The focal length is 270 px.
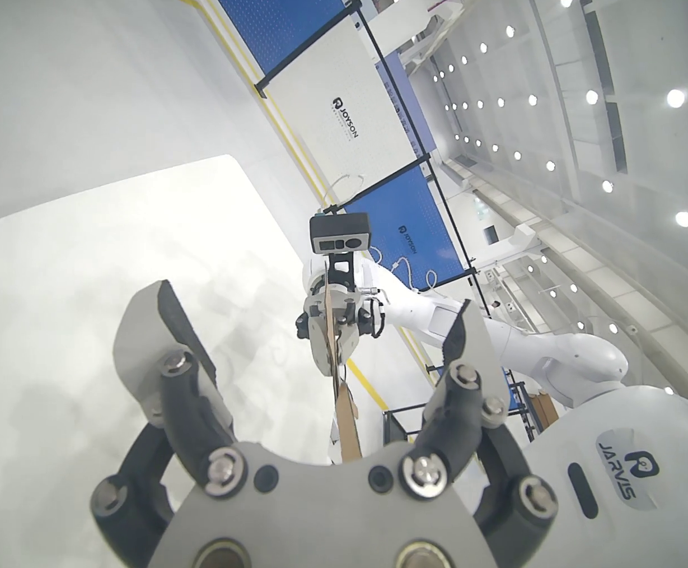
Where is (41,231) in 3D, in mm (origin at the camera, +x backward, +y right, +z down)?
(-236, -307, -54)

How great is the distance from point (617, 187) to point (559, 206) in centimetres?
119.4

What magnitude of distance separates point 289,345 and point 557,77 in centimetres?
547.4

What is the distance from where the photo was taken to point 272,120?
261.5cm

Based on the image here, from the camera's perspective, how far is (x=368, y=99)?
248.3cm

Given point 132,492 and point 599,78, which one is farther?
point 599,78

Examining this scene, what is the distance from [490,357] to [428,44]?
21.821 feet

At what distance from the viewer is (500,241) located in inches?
223.85

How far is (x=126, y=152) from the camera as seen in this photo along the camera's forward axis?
1.041 meters

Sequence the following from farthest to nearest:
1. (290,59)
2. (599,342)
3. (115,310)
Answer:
(290,59) > (599,342) > (115,310)

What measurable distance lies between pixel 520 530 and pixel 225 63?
3065 mm

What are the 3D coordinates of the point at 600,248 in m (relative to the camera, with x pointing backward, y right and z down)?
(-4.492, 4.292, -0.589)

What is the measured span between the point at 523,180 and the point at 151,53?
257.57 inches

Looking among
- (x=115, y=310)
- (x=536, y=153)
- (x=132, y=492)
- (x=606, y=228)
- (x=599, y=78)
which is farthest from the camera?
(x=536, y=153)

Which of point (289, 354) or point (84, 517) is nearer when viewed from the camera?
point (84, 517)

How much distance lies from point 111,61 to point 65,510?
1.782 meters

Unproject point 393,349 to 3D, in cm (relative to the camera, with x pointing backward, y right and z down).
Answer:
(-309.6, 57.0, 74.7)

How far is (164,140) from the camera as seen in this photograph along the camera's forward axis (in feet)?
4.115

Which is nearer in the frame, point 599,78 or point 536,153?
point 599,78

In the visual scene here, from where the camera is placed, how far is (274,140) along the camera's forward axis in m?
2.474

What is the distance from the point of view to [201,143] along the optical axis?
1510 millimetres

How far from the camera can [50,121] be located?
31.26 inches

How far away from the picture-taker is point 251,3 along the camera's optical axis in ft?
7.363
